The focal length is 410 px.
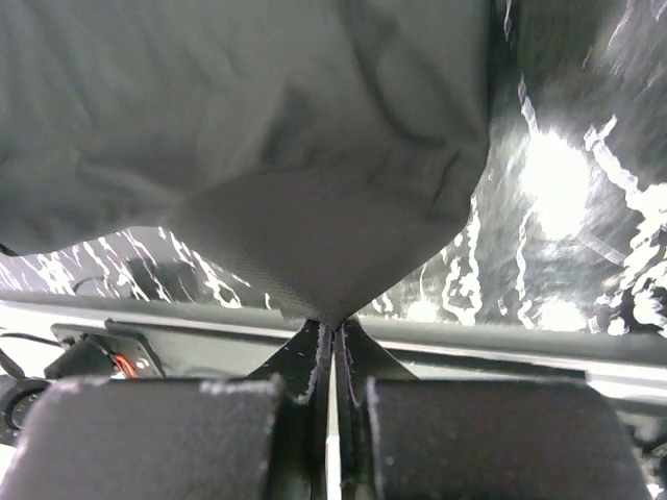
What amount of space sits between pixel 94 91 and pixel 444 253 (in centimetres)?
28.6

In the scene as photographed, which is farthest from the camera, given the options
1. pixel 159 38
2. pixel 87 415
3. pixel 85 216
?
pixel 85 216

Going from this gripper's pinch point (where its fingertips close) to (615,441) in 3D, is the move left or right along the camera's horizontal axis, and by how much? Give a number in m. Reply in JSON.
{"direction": "right", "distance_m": 0.023}

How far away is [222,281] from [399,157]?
8.11 inches

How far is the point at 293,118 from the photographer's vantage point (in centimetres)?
24.6

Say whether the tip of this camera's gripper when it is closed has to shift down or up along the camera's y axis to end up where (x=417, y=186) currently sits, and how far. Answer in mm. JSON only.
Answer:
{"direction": "up", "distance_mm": 58}

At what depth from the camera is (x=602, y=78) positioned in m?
0.176

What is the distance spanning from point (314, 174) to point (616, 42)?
159 millimetres

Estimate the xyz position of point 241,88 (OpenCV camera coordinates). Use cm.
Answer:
(-6.1, -10.5, 25.5)

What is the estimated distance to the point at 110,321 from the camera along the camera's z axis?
1.638 ft

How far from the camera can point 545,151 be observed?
0.201 metres

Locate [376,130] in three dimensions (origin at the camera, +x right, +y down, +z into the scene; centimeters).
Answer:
(2.2, -7.0, 23.1)

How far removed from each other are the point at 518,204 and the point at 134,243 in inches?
13.22

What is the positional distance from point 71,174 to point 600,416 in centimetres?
41.4

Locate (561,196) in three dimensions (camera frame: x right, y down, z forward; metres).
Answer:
(0.115, -0.030, 0.209)

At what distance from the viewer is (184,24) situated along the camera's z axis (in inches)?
9.86

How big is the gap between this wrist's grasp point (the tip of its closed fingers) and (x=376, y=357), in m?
0.059

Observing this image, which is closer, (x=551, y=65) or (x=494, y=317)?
(x=551, y=65)

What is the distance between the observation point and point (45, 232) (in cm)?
39.0

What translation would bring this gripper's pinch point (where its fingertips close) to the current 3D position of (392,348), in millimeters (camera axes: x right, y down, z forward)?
(46, 56, 178)

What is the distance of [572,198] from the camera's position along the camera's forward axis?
20.7cm

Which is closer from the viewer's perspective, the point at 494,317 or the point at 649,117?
the point at 649,117

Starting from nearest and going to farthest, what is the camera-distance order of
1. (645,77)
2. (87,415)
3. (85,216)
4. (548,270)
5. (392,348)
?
(87,415) → (645,77) → (548,270) → (392,348) → (85,216)

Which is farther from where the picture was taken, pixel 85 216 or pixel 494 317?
pixel 85 216

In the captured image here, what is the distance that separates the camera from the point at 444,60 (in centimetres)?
19.7

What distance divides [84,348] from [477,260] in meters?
0.488

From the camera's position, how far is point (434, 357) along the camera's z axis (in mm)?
312
